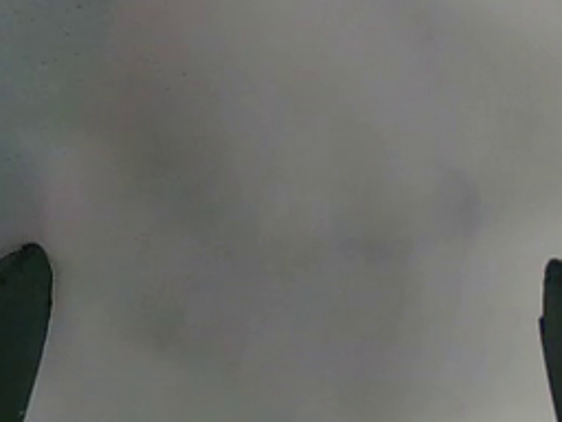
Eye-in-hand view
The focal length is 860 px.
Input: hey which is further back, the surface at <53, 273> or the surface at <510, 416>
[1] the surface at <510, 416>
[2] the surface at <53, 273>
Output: [1]
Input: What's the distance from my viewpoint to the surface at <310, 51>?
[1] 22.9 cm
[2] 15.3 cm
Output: [2]
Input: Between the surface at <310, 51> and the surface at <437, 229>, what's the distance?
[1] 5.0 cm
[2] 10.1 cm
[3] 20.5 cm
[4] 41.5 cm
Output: [1]
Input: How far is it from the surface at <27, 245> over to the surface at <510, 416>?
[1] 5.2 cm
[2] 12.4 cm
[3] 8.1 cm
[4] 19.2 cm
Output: [2]
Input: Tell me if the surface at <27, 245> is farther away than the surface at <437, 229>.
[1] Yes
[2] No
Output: [2]
